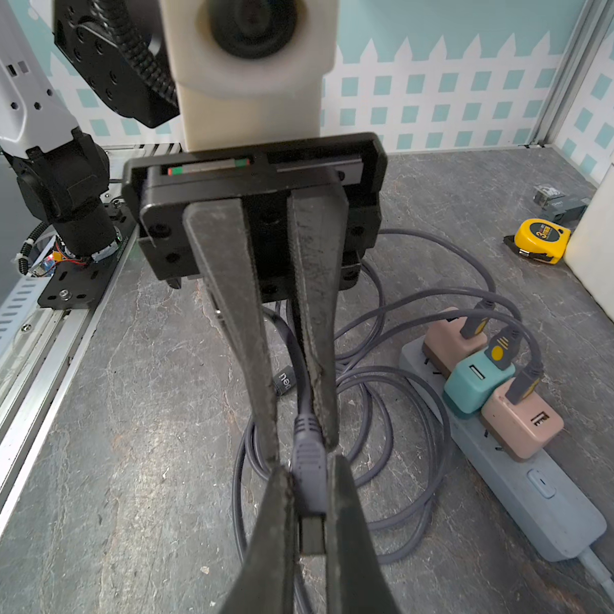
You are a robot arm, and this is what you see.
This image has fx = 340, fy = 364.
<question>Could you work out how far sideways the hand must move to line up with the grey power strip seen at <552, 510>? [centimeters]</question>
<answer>right: 17.2</answer>
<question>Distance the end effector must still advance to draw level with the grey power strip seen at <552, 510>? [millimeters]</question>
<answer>90</answer>
